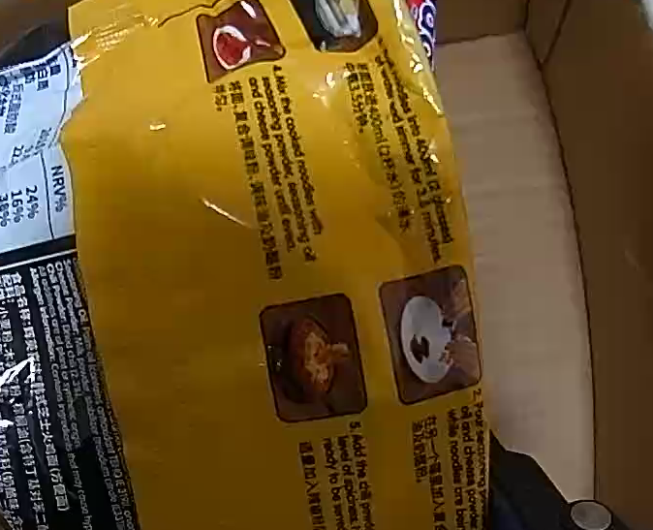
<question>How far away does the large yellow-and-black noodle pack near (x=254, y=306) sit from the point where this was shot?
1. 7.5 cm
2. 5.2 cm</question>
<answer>1. 7.5 cm</answer>
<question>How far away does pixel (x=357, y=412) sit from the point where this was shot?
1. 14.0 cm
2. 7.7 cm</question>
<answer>2. 7.7 cm</answer>
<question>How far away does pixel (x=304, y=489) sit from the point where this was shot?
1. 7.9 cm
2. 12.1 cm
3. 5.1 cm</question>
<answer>1. 7.9 cm</answer>
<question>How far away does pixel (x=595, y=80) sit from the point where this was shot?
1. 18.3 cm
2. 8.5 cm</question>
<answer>1. 18.3 cm</answer>
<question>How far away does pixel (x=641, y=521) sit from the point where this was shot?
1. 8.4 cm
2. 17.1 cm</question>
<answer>2. 17.1 cm</answer>
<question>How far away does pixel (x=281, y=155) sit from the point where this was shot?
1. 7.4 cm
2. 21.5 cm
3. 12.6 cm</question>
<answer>1. 7.4 cm</answer>
